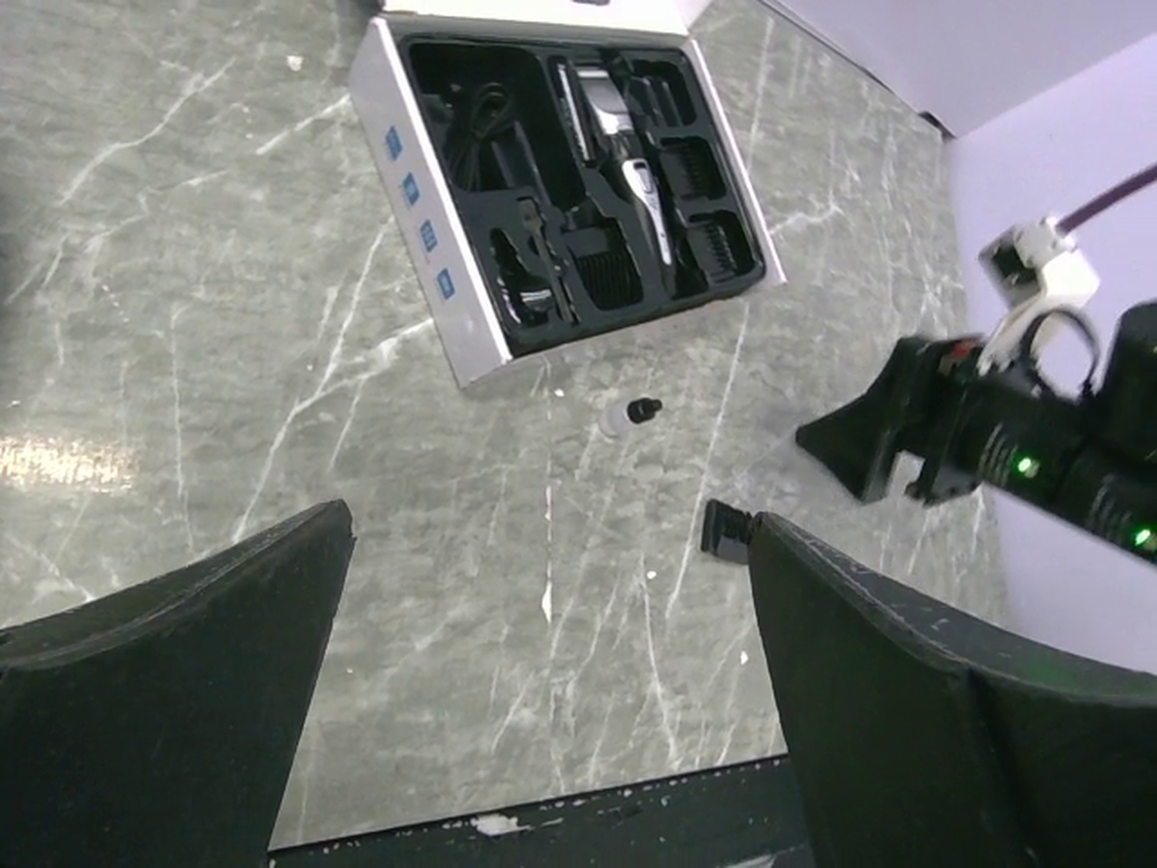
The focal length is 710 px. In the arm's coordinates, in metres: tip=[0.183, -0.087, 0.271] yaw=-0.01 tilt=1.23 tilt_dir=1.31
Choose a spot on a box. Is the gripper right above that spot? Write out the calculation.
Box: pixel (637, 254)
Spot straight below the gripper: (266, 584)
Gap right in the picture ≈ 0.195 m
Gap up in the picture ≈ 0.227 m
Picture right, in the arm's axes = (cos(yaw), sin(yaw)) = (cos(-0.01), sin(-0.01)) = (1.000, -0.010)
Picture up, in the arm's axes = (-sin(yaw), cos(yaw)) = (0.010, 1.000)
Move = gap right · picture right + gap up · picture up = 0.195 · (1.000, -0.010) + 0.227 · (0.010, 1.000) = (0.197, 0.225) m
Goal = tip + move = (0.183, -0.087) + (0.197, 0.225) = (0.380, 0.138) m
Length of the move = √(0.197² + 0.225²) = 0.299 m
Lined up (within 0.02 m)? 0.299 ≥ 0.02, so no
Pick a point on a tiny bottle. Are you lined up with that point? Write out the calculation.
Tiny bottle: pixel (620, 416)
Spot straight below the gripper: (266, 584)
Gap right in the picture ≈ 0.222 m
Gap up in the picture ≈ 0.130 m
Picture right, in the arm's axes = (cos(yaw), sin(yaw)) = (cos(-0.01), sin(-0.01)) = (1.000, -0.010)
Picture up, in the arm's axes = (-sin(yaw), cos(yaw)) = (0.010, 1.000)
Move = gap right · picture right + gap up · picture up = 0.222 · (1.000, -0.010) + 0.130 · (0.010, 1.000) = (0.223, 0.128) m
Goal = tip + move = (0.183, -0.087) + (0.223, 0.128) = (0.406, 0.041) m
Length of the move = √(0.223² + 0.128²) = 0.257 m
Lined up (within 0.02 m)? 0.257 ≥ 0.02, so no
